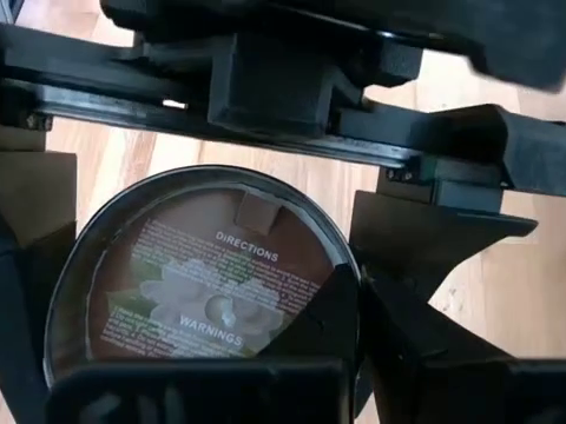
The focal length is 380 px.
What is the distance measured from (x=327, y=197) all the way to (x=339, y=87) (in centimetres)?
24.3

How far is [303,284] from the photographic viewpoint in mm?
108

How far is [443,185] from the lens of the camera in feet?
0.322

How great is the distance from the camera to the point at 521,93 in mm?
331

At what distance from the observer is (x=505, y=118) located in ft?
0.285

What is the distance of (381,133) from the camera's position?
10.0cm

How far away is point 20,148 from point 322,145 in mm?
69

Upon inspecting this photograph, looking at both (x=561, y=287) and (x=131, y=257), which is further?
(x=561, y=287)

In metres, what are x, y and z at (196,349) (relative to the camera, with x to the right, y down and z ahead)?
(-0.024, 0.038, 0.108)

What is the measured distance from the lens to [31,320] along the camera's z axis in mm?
89

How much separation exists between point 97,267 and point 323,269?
0.063 meters

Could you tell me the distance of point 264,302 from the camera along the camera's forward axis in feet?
0.357

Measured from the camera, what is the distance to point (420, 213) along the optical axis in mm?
103

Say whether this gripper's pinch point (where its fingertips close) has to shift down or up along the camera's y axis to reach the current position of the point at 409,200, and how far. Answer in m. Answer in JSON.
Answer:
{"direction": "up", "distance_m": 0.022}

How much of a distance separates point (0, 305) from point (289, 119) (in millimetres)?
73

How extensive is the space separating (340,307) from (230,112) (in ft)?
0.140

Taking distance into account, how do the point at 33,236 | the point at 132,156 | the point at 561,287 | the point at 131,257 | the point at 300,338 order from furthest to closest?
1. the point at 132,156
2. the point at 561,287
3. the point at 131,257
4. the point at 33,236
5. the point at 300,338

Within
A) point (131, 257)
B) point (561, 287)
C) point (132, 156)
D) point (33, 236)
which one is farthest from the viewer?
point (132, 156)

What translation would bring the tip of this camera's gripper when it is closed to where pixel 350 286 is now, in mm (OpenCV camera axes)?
(-5, -2, -21)

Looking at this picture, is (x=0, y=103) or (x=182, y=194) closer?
(x=0, y=103)

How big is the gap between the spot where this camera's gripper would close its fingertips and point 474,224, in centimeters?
3.6

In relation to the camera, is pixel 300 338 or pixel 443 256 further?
pixel 443 256

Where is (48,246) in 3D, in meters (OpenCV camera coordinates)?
(-0.055, 0.008, 0.095)

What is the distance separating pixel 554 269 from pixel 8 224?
33.2 centimetres

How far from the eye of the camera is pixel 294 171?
335mm

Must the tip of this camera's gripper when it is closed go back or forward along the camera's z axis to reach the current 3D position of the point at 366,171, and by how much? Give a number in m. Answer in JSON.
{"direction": "forward", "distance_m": 0.218}

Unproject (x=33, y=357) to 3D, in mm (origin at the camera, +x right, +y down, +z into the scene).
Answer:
(-56, 33, 90)
